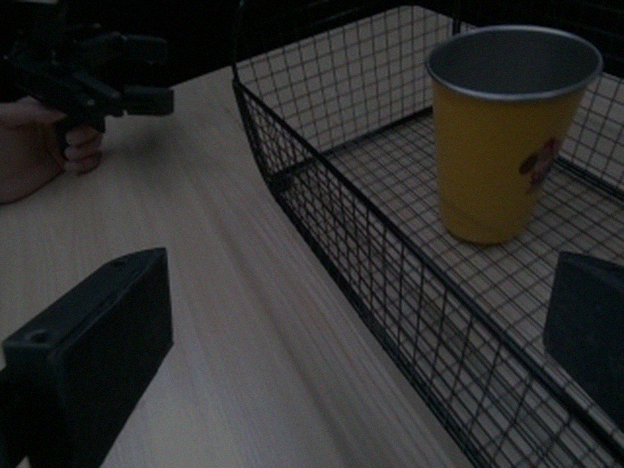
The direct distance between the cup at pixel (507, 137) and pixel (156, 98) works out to two hundred eighty-five millimetres.
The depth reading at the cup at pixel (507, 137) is two hundred eleven millimetres.
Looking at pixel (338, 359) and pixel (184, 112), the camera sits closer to pixel (338, 359).
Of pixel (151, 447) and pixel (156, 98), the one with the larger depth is pixel (156, 98).
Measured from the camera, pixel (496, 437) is two hundred two millimetres away.
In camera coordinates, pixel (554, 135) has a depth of two hundred fifteen millimetres.
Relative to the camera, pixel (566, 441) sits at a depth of one hundred ninety-eight millimetres.
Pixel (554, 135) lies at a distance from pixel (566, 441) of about one hundred fifty millimetres.
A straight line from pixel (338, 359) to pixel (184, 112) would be three hundred seventy millimetres long.
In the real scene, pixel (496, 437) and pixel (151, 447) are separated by one hundred seventy-nine millimetres, point to point.
